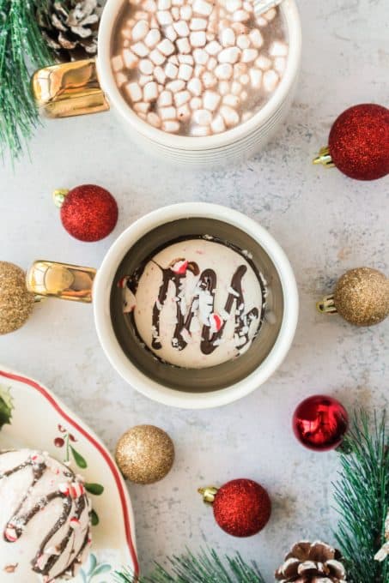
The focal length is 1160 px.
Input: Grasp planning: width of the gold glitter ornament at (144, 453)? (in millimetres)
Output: Roughly 31 mm.
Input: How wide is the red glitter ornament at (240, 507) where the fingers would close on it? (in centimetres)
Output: Roughly 2.9 cm.
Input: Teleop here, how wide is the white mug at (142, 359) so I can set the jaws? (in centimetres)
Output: Roughly 10.0 cm.
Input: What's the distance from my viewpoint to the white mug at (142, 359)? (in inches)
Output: Roughly 23.3 in.
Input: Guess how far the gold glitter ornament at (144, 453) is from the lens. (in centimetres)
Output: Roughly 59.1 cm.
